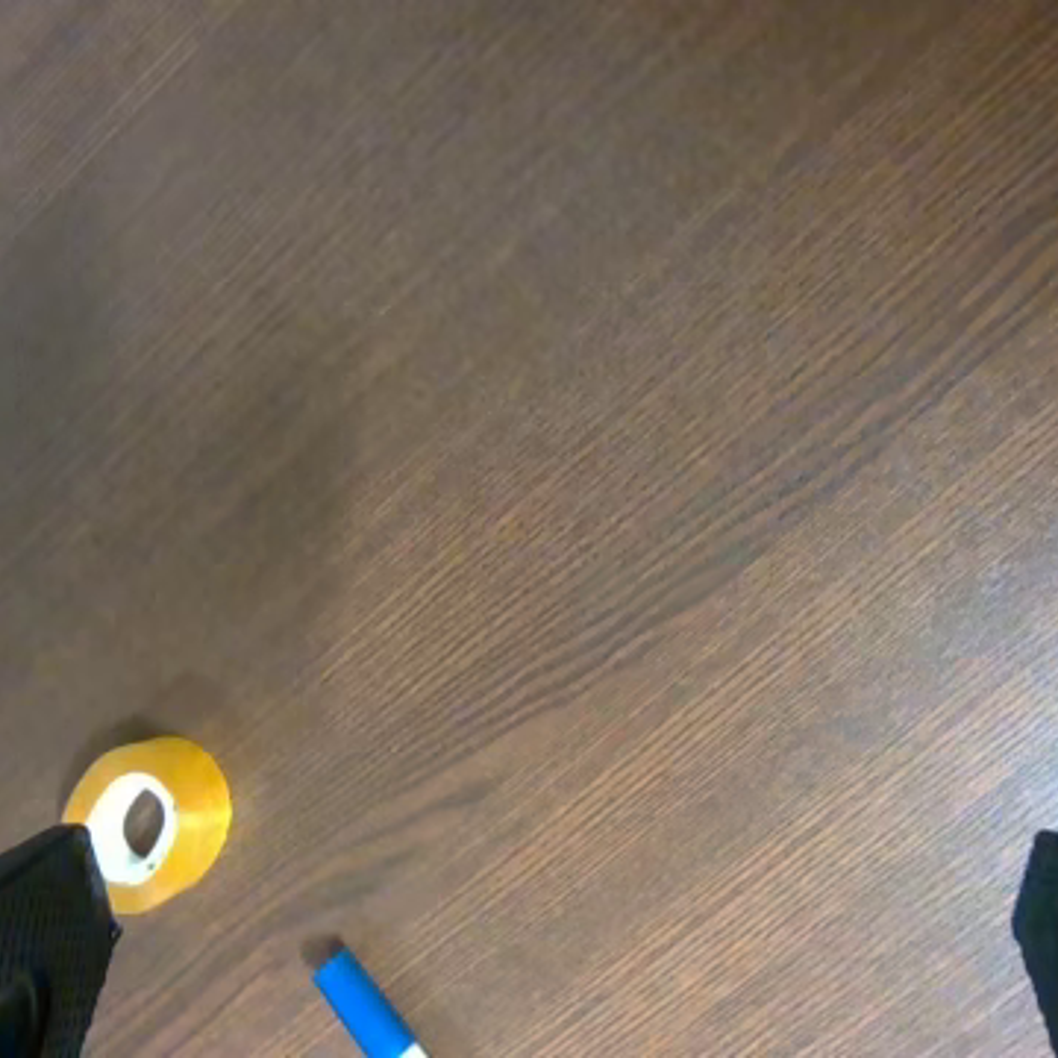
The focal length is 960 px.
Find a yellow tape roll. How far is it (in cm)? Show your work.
Pixel: (163, 765)
Edge pixels: (117, 751), (190, 882)
Span in the image = √((190 - 117)² + (882 - 751)²) = 150 px
Physical span ≈ 5.1 cm
Depth = focal length × physical span / span in the image = 960 × 5.1 / 150 = 32.6 cm
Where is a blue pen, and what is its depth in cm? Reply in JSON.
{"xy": [360, 988], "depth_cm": 31.1}
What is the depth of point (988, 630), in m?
0.291
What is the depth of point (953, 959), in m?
0.288
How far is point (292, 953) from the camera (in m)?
0.326
